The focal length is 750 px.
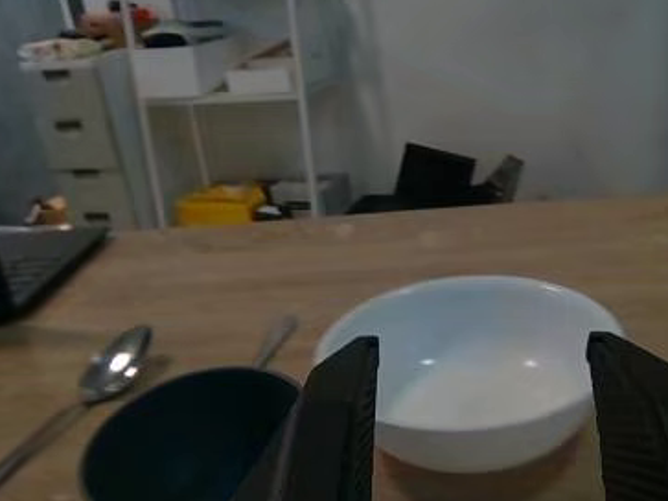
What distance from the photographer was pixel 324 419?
3.17 inches

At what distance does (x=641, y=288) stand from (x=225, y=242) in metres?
0.369

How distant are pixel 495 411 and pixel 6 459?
259mm

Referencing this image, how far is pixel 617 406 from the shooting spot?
89 millimetres

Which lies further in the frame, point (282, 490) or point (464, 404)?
point (464, 404)

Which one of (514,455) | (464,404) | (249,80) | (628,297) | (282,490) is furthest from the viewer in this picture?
(249,80)

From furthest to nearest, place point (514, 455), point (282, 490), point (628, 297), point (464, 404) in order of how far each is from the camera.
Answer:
point (628, 297), point (464, 404), point (514, 455), point (282, 490)

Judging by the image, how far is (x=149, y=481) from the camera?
331 millimetres

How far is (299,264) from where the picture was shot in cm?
62.3

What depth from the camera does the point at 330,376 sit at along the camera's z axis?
8.9 cm

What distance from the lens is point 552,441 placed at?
31.4 centimetres

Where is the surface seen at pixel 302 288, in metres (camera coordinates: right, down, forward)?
(-0.023, 0.028, 0.575)

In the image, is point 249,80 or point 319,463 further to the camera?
point 249,80

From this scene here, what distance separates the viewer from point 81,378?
479 mm

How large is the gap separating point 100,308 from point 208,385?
27.7 cm

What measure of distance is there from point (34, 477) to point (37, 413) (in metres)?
0.067

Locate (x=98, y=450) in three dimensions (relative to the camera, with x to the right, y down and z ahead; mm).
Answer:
(-96, 82, 318)

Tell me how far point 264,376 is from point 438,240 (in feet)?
1.040

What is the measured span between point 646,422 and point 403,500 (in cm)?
27.6

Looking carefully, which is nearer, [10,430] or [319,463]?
[319,463]

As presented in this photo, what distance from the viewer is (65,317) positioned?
1.937ft

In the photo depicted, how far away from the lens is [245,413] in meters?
0.344

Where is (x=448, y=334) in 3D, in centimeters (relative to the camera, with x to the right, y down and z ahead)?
(6.5, 4.7, 42.3)
